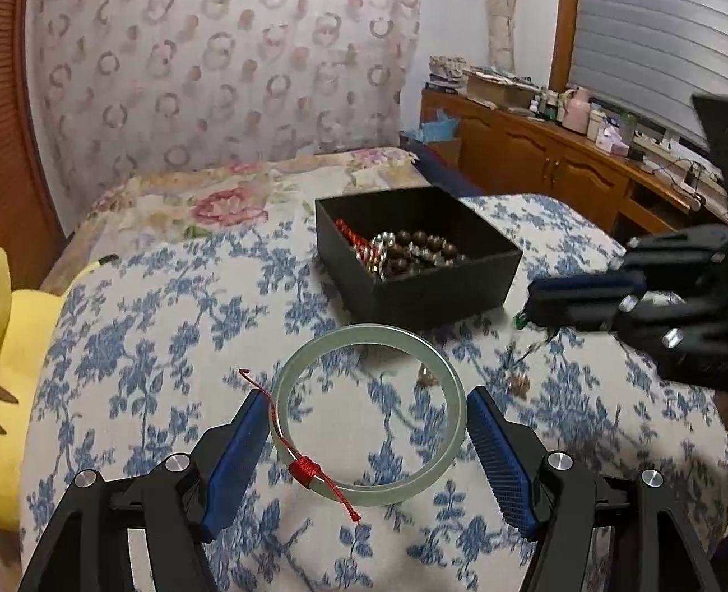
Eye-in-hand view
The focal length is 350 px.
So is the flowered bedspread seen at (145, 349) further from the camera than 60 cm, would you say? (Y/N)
N
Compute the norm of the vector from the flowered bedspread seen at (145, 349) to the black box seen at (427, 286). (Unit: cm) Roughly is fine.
Looks like 22 cm.
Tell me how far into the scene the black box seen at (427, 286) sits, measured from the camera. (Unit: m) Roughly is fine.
Around 0.22 m.
